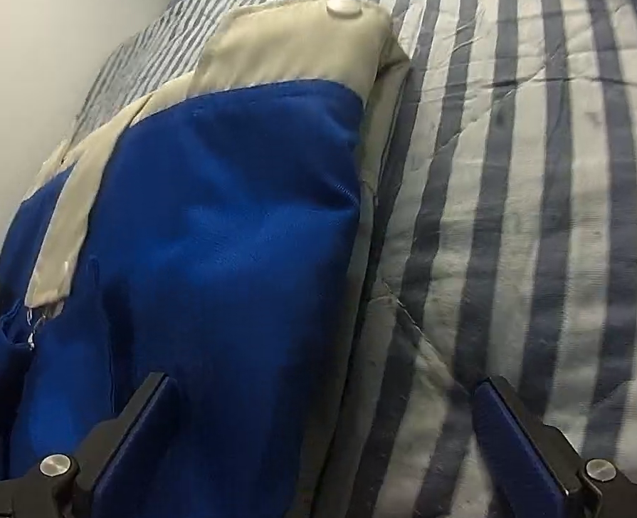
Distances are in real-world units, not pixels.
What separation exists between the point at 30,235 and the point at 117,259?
0.142 metres

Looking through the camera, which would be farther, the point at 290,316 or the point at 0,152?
the point at 0,152

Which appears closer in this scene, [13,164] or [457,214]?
[457,214]

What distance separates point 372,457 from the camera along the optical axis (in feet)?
0.405

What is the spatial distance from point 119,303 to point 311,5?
0.141m

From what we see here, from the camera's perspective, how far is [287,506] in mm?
98

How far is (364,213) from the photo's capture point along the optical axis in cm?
13.9

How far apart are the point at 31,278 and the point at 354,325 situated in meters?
0.186

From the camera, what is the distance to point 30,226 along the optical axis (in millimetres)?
248

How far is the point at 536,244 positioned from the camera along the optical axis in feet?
0.388

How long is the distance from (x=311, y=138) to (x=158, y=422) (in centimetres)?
9.5

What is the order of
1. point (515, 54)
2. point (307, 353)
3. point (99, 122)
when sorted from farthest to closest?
point (99, 122) > point (515, 54) > point (307, 353)

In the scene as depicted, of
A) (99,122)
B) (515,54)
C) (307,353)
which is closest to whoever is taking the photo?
(307,353)

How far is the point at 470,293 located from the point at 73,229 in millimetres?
184

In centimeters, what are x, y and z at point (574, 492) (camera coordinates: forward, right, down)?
(6.2, 4.7, 4.3)

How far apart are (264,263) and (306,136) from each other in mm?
45

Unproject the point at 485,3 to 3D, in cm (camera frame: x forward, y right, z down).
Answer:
(17.7, 8.3, -12.5)

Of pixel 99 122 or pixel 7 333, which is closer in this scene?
pixel 7 333

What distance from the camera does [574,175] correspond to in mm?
118

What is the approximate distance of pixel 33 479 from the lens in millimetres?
61

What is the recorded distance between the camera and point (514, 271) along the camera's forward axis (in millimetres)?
119

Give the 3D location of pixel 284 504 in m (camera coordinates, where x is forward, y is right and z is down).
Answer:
(0.097, -0.008, 0.062)

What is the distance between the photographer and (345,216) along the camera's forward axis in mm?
127
